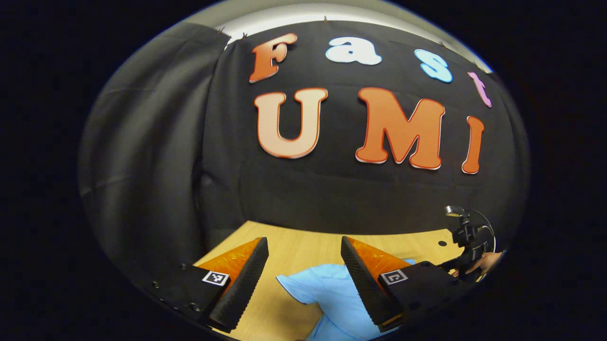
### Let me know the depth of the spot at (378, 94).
~17 in

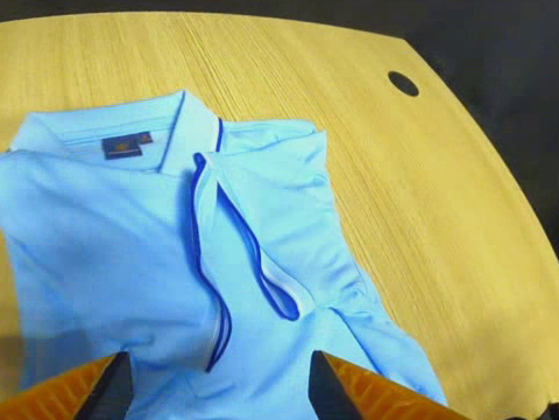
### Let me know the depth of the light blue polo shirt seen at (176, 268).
~10 in

